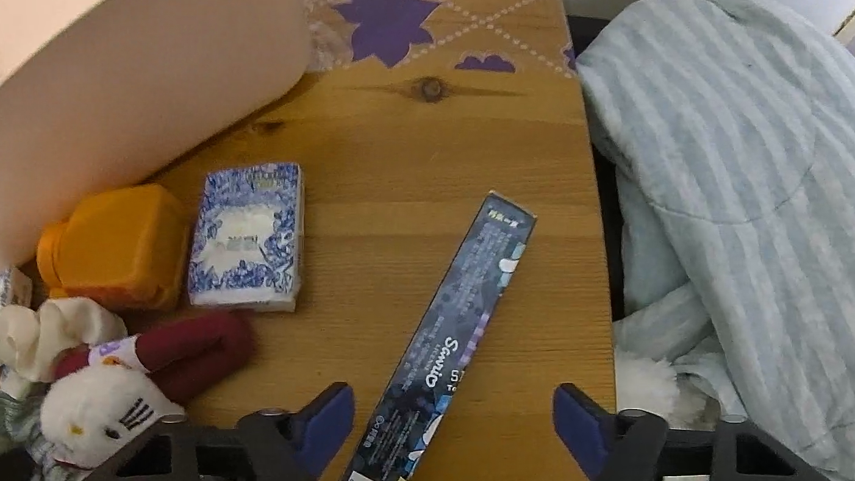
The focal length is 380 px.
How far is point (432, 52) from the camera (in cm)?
20.3
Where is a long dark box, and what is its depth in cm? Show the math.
Position in the image: (444, 347)
Opposite edges: (405, 351), (461, 379)
Size in pixels = √((461 − 405)² + (379 − 351)²) = 63 px
True size ≈ 2.5 cm
Depth = focal length × true size ÷ size in pixels = 380 × 2.5 ÷ 63 = 15.1 cm
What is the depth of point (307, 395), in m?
0.150
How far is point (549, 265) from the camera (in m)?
0.178
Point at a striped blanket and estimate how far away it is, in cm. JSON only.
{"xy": [767, 201], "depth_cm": 17.8}
